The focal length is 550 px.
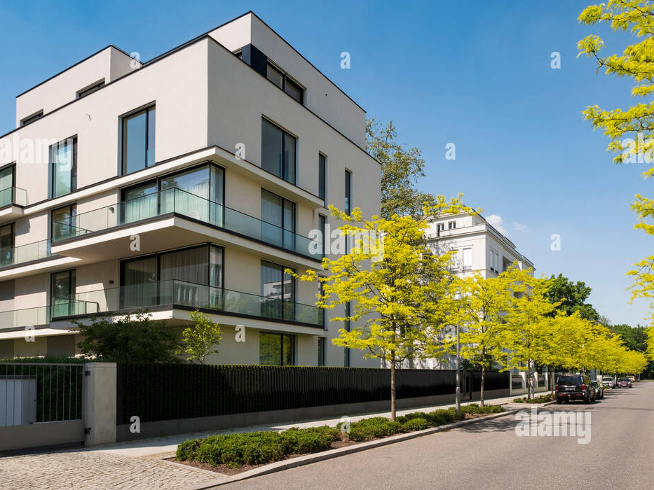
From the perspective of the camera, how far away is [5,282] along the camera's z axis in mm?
31028

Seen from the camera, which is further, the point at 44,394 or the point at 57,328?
the point at 57,328

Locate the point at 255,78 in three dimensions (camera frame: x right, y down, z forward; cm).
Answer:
(-321, -753, 2534)

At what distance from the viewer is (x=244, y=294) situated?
2276 cm

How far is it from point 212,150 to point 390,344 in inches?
410

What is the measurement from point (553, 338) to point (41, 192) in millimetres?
31895

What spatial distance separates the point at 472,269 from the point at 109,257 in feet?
127

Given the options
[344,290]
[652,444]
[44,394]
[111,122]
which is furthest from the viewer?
[111,122]

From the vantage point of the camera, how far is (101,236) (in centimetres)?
2298

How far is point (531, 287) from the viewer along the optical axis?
3113 cm

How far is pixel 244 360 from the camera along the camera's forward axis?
2298 cm

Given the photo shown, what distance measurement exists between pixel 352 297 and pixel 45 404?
9.12 m

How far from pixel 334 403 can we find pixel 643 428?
36.8 feet

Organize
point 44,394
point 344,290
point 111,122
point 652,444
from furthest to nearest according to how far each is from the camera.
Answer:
1. point 111,122
2. point 344,290
3. point 652,444
4. point 44,394

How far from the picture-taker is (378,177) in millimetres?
36054

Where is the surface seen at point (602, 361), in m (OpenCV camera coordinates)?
(30.74, 13.01, 59.23)

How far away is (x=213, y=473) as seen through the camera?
945cm

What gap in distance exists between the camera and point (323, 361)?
28.7 metres

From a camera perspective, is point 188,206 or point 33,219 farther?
point 33,219

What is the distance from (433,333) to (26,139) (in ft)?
82.7

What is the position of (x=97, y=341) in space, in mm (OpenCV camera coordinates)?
(-6524, 2754, 15644)

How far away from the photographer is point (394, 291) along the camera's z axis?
1716 centimetres

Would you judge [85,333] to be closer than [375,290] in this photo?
Yes
